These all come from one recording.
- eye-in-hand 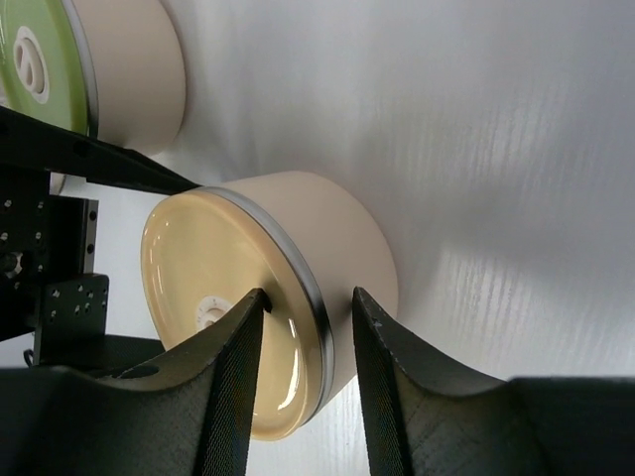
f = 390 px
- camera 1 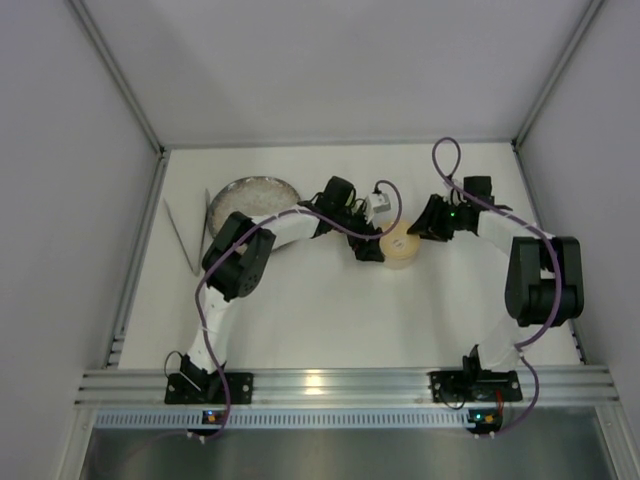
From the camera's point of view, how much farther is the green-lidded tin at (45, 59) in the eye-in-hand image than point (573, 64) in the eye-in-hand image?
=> 9.1 cm
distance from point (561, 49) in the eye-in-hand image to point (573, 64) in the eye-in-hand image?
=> 0.7 cm
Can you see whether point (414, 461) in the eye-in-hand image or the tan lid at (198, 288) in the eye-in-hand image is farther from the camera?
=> the tan lid at (198, 288) in the eye-in-hand image
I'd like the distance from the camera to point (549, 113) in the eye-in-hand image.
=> 13.0 cm
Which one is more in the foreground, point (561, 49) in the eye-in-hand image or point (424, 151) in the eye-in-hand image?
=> point (561, 49) in the eye-in-hand image
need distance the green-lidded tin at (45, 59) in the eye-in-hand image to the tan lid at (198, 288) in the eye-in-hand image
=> 16.1 cm
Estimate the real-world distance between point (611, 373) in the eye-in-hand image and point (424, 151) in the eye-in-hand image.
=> 10.9 cm
